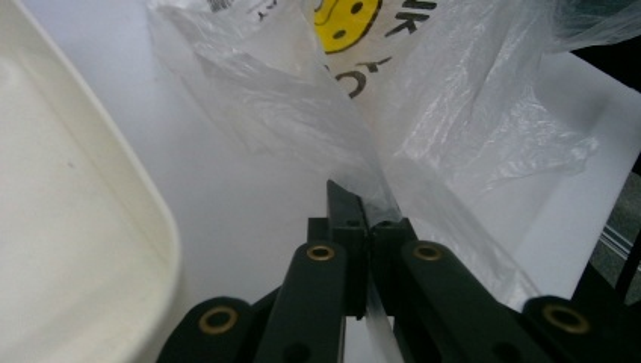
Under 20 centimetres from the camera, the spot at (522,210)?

no

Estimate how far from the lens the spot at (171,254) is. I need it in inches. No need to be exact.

around 7 inches

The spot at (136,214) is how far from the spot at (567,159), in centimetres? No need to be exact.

around 35 centimetres

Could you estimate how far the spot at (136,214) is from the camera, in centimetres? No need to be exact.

around 20 centimetres

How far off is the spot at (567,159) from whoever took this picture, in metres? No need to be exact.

around 0.30 metres

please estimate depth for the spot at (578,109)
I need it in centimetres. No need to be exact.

around 35 centimetres

